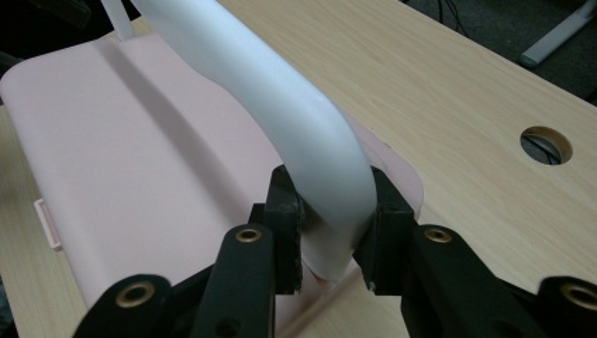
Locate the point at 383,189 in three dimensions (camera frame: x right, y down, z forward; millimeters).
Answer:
(24, 6, 86)

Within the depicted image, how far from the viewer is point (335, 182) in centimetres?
7.5

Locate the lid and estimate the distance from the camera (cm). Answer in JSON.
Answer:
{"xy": [127, 154], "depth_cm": 15.2}

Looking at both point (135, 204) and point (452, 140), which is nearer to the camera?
point (135, 204)

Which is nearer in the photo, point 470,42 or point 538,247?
point 538,247

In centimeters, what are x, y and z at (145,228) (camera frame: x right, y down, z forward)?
(-6.2, 2.5, 12.5)

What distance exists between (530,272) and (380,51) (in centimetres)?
30.2

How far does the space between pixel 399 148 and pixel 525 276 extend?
16.2cm

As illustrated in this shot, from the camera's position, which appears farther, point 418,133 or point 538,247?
point 418,133

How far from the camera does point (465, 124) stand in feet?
1.129

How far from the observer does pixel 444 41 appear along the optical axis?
1.346ft

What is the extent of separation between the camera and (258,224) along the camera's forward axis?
7.5cm

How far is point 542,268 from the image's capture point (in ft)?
0.876

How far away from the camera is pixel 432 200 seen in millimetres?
305

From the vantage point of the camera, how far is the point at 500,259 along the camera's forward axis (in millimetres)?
273

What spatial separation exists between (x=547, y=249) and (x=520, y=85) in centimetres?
20.0

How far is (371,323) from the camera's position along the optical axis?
10.20 inches

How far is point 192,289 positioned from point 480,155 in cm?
34.0
